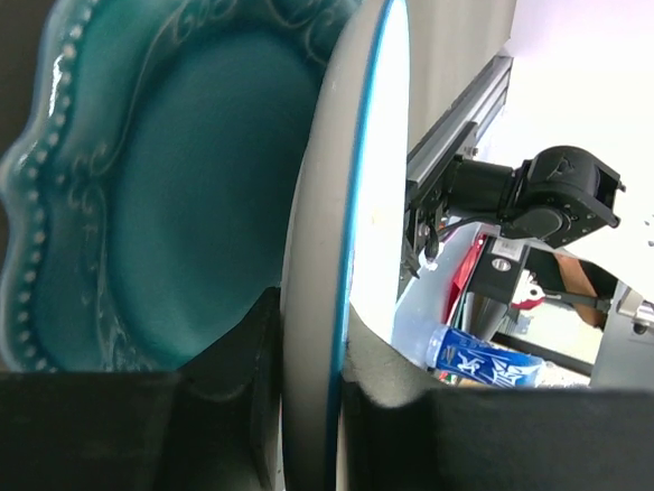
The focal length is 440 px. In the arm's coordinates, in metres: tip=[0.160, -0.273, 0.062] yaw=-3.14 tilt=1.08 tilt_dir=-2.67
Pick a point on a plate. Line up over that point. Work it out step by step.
Plate: pixel (342, 268)
Where the gripper would land: (204, 264)
Error right in the picture ~ -0.043 m, ignoring height (the point only appears right of the landing spot because of the viewpoint)
Error up in the picture ~ 0.043 m
Picture right, in the arm's axes = (cos(yaw), sin(yaw)) = (cos(-3.14), sin(-3.14)) = (-1.000, -0.002)
Picture up, in the arm's axes = (-sin(yaw), cos(yaw)) = (0.002, -1.000)
Move = error right * picture right + error up * picture up = -0.043 * (-1.000, -0.002) + 0.043 * (0.002, -1.000) = (0.043, -0.043) m
Target = tip + move = (0.160, -0.273) + (0.043, -0.043) = (0.203, -0.316) m
Length of the move = sqrt(0.043**2 + (-0.043)**2) = 0.061 m
Lined up to begin with (within 0.02 m)? 0.061 >= 0.02, so no
